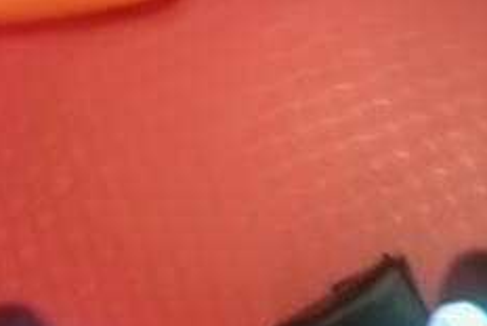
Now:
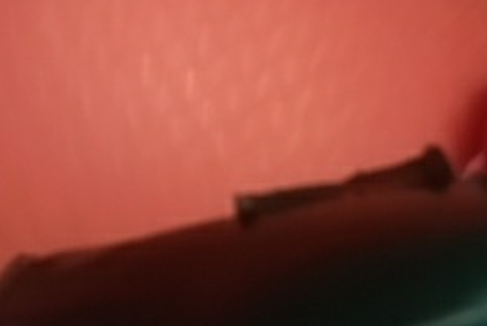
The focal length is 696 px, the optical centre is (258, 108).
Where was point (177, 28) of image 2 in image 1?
[374, 59]
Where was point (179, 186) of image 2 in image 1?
[364, 190]
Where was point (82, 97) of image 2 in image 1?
[291, 109]
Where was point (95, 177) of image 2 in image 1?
[294, 175]
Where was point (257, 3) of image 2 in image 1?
[445, 42]
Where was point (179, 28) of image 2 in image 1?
[376, 59]
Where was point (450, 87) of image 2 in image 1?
out of view
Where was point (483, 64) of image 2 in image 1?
out of view
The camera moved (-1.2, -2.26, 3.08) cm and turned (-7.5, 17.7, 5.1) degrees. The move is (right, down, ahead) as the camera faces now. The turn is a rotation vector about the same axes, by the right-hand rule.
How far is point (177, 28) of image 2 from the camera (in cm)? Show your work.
In image 1: (374, 59)
Lens distortion: small
With the camera's turn undone = (374, 59) rotated by (7.5, -17.7, -5.1) degrees = (148, -35)
Disparity in y = -35 − 28 = -63 px
Pixels from centre = -35 − 108 = -143 px
Depth = (focal length × move down − pixels from centre × move ahead) ÷ disparity = (696 × (-2.26) − (-143) × 3.08) ÷ (-63) = (-1572.96 − (-440.44)) ÷ (-63) = -1132.52 ÷ (-63) = 18.0 cm
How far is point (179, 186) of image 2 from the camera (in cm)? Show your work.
In image 1: (364, 190)
Lens distortion: small
With the camera's turn undone = (364, 190) rotated by (7.5, -17.7, -5.1) degrees = (150, 98)
Disparity in y = 98 − 186 = -88 px
Pixels from centre = 98 − 108 = -10 px
Depth = (focal length × move down − pixels from centre × move ahead) ÷ disparity = (696 × (-2.26) − (-10) × 3.08) ÷ (-88) = (-1572.96 − (-30.8)) ÷ (-88) = -1542.16 ÷ (-88) = 17.5 cm
